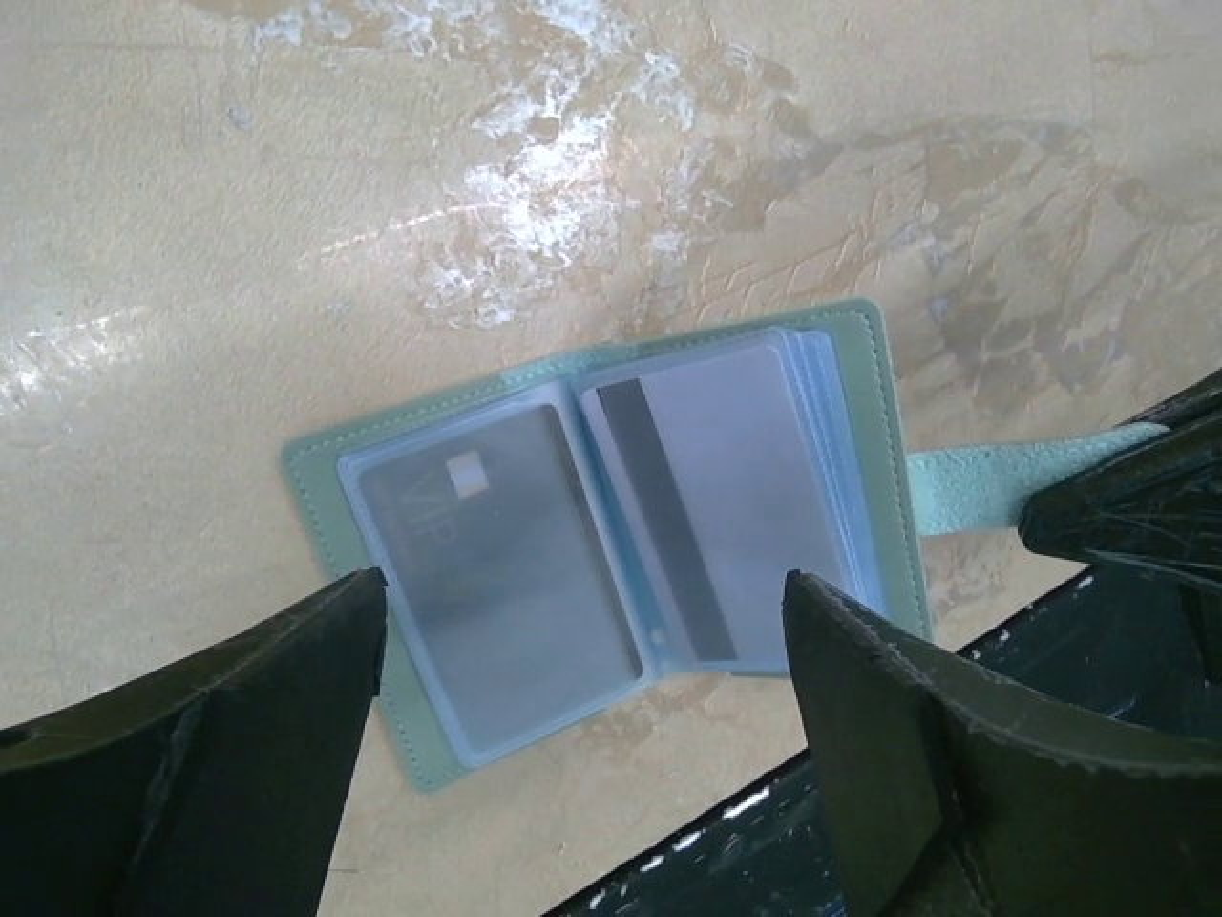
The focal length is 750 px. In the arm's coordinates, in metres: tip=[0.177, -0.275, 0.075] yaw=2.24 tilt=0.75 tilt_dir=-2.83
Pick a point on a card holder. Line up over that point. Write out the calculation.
Card holder: pixel (587, 520)
Where the gripper would land: (523, 526)
Gap right in the image ≈ 0.019 m
Gap up in the image ≈ -0.001 m
Image right, in the arm's axes = (cos(yaw), sin(yaw)) = (cos(2.24), sin(2.24)) = (-0.620, 0.784)
Image up, in the arm's axes = (-sin(yaw), cos(yaw)) = (-0.784, -0.620)
Move = gap right × image right + gap up × image up = 0.019 × (-0.620, 0.784) + (-0.001) × (-0.784, -0.620) = (-0.011, 0.016) m
Goal = tip + move = (0.177, -0.275) + (-0.011, 0.016) = (0.166, -0.259) m
Length of the move = √((-0.011)² + 0.016²) = 0.019 m
Already lined up (within 0.02 m)? 0.019 < 0.02, so yes
